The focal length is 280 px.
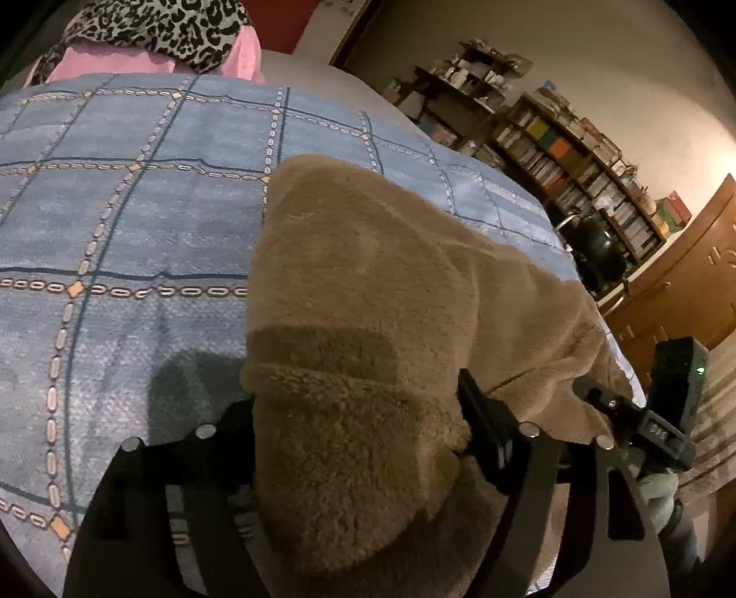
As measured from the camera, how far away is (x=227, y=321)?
0.139 meters

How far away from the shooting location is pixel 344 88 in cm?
137.5

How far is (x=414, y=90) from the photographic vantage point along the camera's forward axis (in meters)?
2.590

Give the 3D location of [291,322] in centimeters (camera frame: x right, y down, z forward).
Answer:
(-2.3, 0.6, 8.6)

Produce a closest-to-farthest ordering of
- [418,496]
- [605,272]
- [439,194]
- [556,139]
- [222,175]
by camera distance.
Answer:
[418,496] → [222,175] → [439,194] → [605,272] → [556,139]

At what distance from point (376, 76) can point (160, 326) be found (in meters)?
4.241

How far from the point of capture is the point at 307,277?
3.74 inches

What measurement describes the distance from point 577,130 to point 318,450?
97.77 inches

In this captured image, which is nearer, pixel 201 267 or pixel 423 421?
pixel 423 421

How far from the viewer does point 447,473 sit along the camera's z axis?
0.242 feet

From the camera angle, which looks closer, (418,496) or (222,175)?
(418,496)

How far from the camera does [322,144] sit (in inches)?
11.30

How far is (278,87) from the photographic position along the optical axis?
0.293m

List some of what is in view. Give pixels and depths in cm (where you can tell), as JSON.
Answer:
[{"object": "blue checked bedspread", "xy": [138, 207], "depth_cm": 14.2}, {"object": "wooden cabinet", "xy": [681, 285]}]

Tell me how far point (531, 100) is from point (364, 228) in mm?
2651

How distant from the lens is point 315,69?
146.0cm

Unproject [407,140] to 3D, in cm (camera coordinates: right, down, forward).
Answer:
(6.8, -26.3, 40.3)

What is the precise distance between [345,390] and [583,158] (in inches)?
95.70
